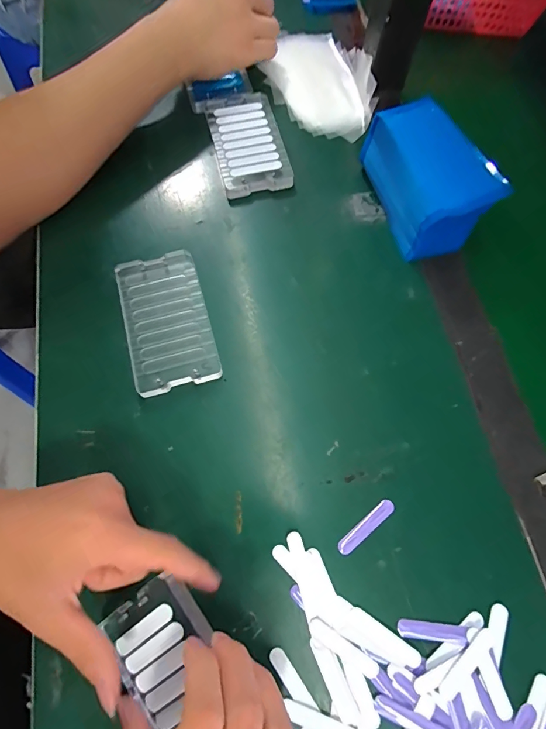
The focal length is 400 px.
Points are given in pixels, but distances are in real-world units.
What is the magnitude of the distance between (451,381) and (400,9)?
13.44 inches

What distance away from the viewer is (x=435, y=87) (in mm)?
516

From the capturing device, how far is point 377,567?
0.917 ft

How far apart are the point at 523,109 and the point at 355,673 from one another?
67.2 centimetres

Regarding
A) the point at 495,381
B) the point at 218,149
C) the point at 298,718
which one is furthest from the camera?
the point at 218,149

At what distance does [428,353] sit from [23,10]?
42.83 inches

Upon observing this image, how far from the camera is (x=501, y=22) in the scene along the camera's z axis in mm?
483

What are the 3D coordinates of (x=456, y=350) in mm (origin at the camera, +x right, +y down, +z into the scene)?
(156, -12, 337)

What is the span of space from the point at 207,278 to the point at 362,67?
0.299 metres

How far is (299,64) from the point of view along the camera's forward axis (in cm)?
46.2

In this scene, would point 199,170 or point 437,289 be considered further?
point 199,170

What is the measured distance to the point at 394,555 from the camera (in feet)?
0.927

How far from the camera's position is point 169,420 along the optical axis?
1.036 feet

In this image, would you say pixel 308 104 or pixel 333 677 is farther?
pixel 308 104

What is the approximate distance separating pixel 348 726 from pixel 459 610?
0.102 metres

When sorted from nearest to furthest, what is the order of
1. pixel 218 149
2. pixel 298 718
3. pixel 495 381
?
pixel 298 718
pixel 495 381
pixel 218 149

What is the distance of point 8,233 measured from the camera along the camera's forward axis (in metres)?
0.373

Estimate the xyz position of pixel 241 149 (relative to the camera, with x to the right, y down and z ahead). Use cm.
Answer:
(-3.2, -21.8, 40.2)

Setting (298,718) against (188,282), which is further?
(188,282)

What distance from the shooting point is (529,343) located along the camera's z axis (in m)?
0.629

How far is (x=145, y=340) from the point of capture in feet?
1.073

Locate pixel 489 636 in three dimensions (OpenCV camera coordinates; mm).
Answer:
(144, 180, 263)

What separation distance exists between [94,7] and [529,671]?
0.818 metres
